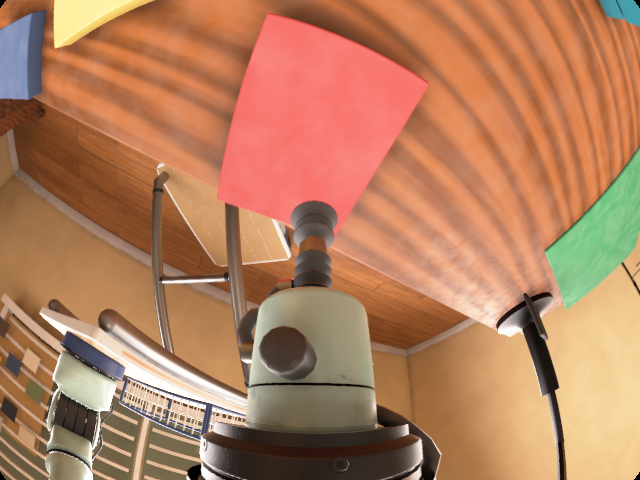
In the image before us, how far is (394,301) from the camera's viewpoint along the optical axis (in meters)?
1.821

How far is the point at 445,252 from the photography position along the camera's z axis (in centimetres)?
36.8

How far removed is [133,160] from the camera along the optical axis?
1028mm

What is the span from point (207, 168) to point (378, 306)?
1833 millimetres

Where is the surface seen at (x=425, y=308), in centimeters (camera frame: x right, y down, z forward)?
(92.9, 60.3, 190.0)

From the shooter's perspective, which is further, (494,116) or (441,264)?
(441,264)

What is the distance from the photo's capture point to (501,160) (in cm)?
24.5

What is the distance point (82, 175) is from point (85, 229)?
523mm

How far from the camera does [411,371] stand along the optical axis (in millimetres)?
2377

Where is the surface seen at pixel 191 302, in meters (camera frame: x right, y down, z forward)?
(-1.002, 0.488, 1.630)

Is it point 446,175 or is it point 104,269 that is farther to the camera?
point 104,269

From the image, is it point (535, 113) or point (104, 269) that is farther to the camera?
point (104, 269)

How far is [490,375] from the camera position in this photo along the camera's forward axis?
61.01 inches

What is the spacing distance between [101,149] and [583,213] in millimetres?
2079

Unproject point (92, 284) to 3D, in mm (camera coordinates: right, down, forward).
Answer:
(-1681, 329, 1166)

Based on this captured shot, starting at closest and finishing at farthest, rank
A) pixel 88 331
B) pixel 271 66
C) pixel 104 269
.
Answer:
pixel 271 66
pixel 88 331
pixel 104 269

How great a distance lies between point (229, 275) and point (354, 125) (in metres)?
0.697

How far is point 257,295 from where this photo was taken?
1.844 meters

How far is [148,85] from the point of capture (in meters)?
0.196

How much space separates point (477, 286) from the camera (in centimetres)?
43.5

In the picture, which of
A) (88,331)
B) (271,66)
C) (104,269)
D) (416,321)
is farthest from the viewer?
(416,321)

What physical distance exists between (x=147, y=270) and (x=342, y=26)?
200.6 cm

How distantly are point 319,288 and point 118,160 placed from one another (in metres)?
1.617
